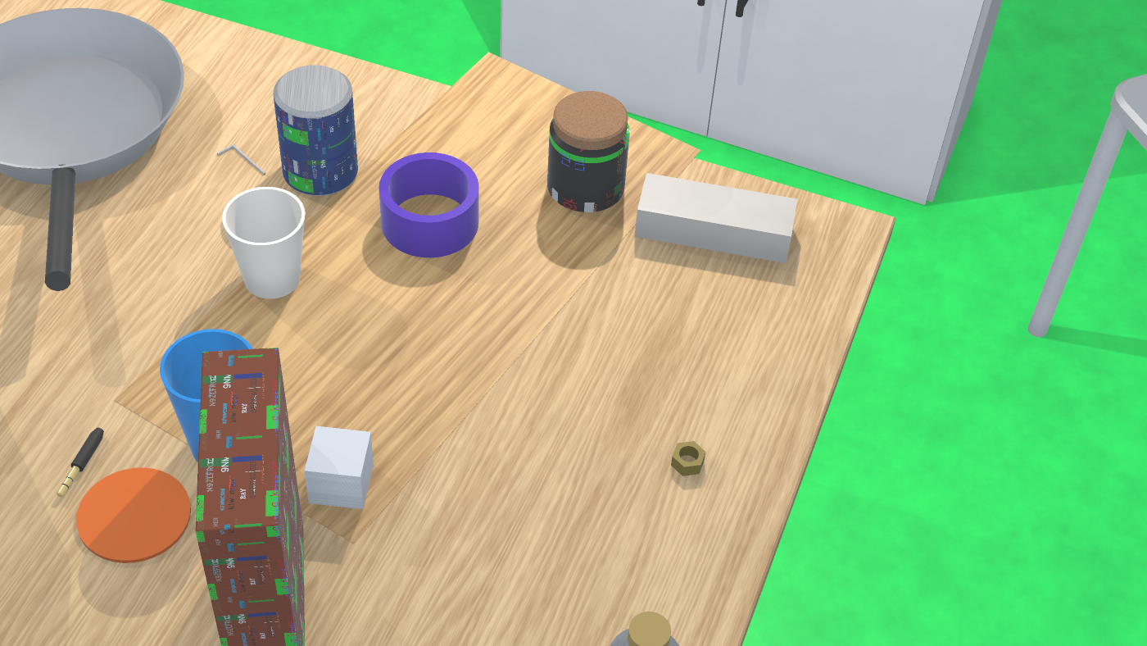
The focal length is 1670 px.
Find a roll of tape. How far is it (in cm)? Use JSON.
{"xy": [426, 181], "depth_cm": 162.7}
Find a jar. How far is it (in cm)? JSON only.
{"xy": [588, 152], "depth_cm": 157.1}
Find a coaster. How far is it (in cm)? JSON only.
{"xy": [133, 515], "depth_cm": 137.7}
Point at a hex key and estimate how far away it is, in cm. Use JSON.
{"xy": [243, 155], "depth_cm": 166.2}
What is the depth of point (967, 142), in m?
2.721
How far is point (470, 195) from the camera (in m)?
1.575
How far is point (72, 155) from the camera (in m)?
1.650
